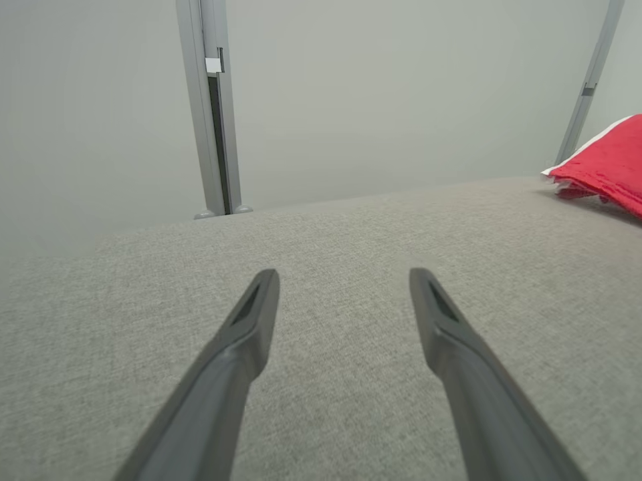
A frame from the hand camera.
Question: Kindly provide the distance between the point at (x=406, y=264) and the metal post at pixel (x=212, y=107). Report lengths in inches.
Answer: 20

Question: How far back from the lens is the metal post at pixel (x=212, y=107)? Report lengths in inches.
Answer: 23

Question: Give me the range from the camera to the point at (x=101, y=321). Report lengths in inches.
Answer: 7

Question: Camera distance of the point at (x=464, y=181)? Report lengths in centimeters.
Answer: 86

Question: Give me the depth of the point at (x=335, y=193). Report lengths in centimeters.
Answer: 73

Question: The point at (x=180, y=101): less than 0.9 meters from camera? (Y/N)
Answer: Y

